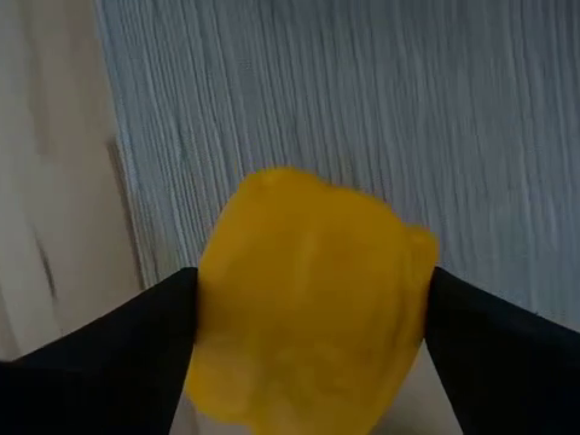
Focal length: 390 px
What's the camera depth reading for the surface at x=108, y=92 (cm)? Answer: 16.1
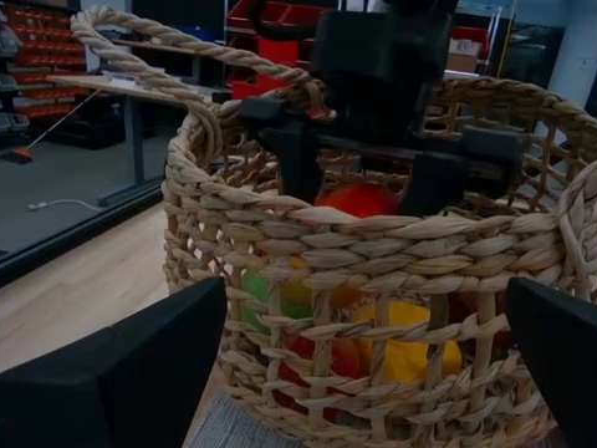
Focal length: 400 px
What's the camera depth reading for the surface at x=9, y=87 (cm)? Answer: 407.6
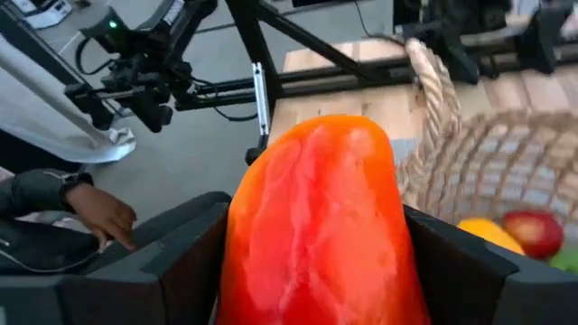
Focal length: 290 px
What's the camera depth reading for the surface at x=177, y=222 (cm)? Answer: 82.0
